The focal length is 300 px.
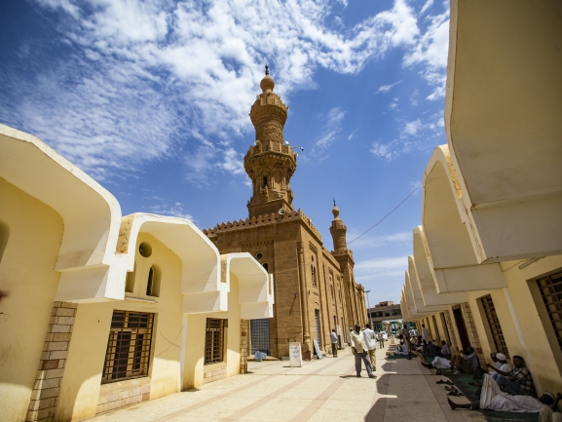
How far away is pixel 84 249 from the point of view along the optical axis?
5411mm

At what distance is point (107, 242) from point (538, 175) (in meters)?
6.30

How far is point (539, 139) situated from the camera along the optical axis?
11.6ft

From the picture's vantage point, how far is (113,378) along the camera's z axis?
6.50 metres

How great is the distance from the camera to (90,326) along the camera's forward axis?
597 centimetres

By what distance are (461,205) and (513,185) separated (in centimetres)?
58

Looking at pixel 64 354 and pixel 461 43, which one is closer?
pixel 461 43

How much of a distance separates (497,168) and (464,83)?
3.50 ft

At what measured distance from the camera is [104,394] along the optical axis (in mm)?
6052

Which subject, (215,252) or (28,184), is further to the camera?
(215,252)

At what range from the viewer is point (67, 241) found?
5.72m

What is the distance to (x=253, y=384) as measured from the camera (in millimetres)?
9197

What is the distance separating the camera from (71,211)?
576 cm

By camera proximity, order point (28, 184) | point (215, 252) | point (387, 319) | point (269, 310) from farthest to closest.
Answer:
1. point (387, 319)
2. point (269, 310)
3. point (215, 252)
4. point (28, 184)

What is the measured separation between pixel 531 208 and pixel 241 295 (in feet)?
32.6

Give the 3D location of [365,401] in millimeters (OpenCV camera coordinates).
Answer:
(1814, 4103, 6559)

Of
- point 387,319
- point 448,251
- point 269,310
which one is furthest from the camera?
point 387,319

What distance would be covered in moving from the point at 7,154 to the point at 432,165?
707 centimetres

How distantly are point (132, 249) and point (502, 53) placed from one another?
6.31m

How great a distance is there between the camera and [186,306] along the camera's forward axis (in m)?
8.53

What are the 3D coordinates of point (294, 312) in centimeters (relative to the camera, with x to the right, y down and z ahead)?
(73, 572, 1697)

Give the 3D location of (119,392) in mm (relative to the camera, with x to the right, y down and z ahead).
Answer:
(-3521, 3934, 6366)

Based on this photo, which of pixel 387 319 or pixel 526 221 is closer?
pixel 526 221
